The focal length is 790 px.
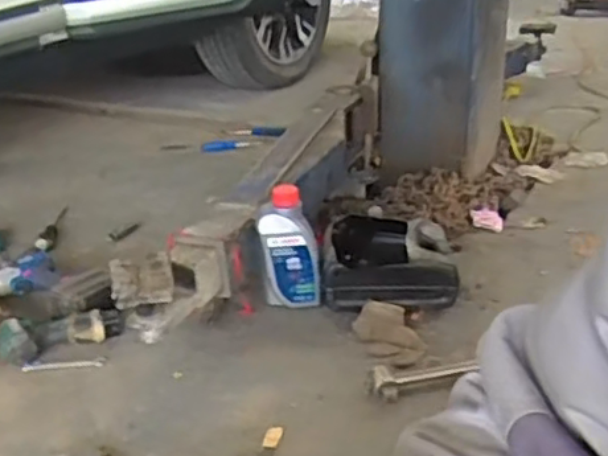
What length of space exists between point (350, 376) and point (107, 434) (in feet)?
1.229

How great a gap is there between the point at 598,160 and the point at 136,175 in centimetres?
119.3

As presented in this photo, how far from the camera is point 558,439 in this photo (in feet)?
0.950

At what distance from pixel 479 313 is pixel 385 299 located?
16.4 cm

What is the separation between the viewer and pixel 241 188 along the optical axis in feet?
4.921

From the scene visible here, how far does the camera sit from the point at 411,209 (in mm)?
1691

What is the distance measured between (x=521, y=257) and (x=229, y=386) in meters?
0.669

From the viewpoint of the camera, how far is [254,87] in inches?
109.93

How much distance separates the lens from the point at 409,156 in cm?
199.8

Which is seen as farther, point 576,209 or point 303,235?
point 576,209

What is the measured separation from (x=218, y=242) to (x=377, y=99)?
28.00 inches

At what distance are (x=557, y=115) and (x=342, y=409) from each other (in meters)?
1.610

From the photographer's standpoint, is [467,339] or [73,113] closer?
[467,339]

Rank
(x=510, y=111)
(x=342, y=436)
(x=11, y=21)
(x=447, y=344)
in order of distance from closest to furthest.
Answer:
1. (x=342, y=436)
2. (x=447, y=344)
3. (x=11, y=21)
4. (x=510, y=111)

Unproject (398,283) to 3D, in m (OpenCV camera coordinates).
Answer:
(0.161, 0.095, 1.346)

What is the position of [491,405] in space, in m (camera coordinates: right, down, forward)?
(0.082, 0.078, 0.345)

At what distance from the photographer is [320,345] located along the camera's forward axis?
1326mm

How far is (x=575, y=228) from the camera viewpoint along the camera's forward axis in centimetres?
167.5

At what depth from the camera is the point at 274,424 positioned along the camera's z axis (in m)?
1.108

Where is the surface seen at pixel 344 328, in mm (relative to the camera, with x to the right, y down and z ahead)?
(68, 172, 1345)

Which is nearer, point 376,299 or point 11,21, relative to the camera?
point 376,299

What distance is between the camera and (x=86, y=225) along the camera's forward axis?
1.771 m

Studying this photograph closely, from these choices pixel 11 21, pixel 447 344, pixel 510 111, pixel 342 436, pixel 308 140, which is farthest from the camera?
pixel 510 111
